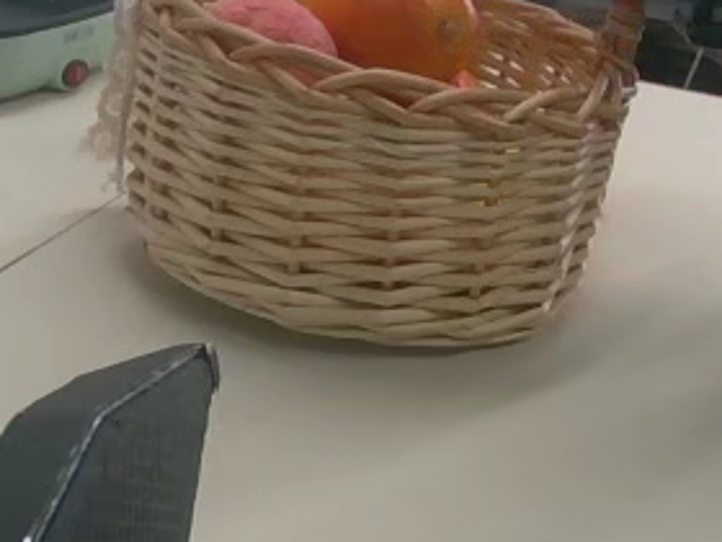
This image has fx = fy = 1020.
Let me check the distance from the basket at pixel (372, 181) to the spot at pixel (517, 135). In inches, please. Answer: 2.0
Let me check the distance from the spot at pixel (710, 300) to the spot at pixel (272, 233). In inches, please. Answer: 8.0
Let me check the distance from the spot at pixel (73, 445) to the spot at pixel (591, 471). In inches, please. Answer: 10.5
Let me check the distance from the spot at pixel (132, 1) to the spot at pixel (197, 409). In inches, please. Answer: 12.2
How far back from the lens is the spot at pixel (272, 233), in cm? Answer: 34.9
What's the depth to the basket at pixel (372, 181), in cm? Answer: 33.4
